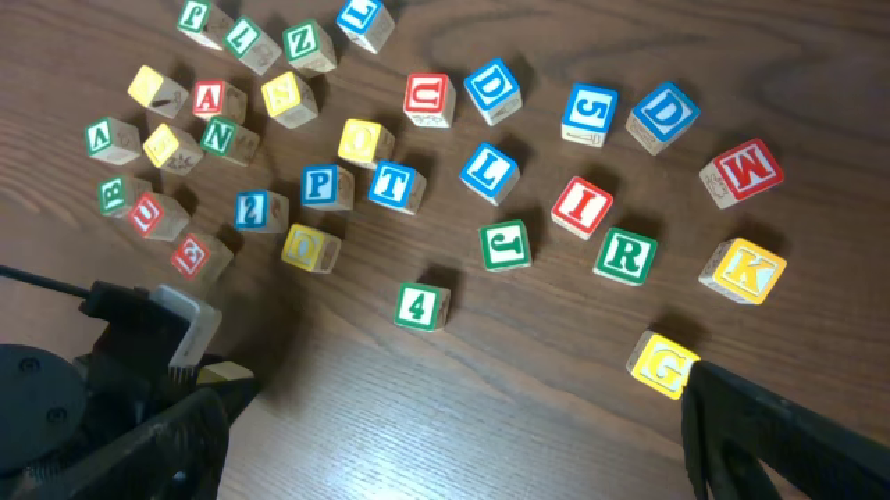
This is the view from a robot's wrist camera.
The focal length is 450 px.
The real-world width of the yellow cube is close to 41 millimeters.
The picture puts the yellow cube at a depth of 340 millimeters.
